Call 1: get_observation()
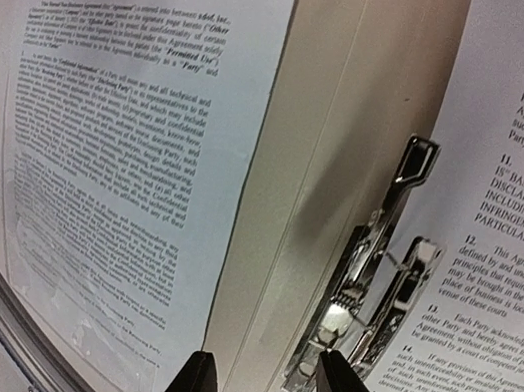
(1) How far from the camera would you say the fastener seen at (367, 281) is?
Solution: 121mm
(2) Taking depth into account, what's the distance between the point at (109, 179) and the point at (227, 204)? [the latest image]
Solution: 71mm
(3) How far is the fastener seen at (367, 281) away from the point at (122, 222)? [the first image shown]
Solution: 123mm
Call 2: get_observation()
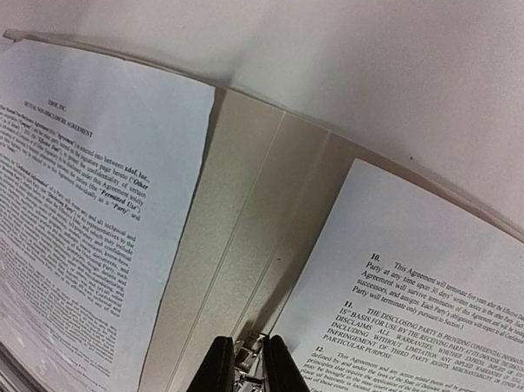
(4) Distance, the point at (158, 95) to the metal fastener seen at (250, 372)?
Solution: 152mm
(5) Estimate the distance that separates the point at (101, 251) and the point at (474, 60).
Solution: 219mm
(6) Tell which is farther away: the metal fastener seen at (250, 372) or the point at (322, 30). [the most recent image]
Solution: the metal fastener seen at (250, 372)
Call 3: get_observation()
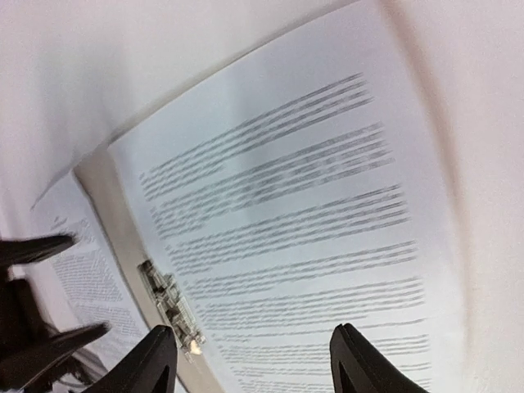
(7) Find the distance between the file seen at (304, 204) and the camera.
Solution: 148mm
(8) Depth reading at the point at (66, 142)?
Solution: 231mm
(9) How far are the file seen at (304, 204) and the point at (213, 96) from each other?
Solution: 80mm
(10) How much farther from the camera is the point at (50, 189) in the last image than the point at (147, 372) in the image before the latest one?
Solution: 106mm
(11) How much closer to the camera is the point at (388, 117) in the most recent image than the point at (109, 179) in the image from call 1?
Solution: 48mm
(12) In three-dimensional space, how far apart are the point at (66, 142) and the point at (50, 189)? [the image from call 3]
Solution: 78mm
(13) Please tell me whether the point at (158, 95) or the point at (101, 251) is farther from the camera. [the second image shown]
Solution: the point at (101, 251)
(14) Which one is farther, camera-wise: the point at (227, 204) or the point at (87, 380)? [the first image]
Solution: the point at (87, 380)
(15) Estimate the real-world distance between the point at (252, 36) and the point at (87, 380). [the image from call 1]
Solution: 286mm
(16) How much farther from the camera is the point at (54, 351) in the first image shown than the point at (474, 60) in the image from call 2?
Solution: 150mm
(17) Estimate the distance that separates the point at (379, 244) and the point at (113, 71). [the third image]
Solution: 217mm
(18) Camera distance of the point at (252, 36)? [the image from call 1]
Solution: 121mm
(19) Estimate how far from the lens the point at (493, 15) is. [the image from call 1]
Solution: 85mm
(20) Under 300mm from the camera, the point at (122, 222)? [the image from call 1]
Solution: yes
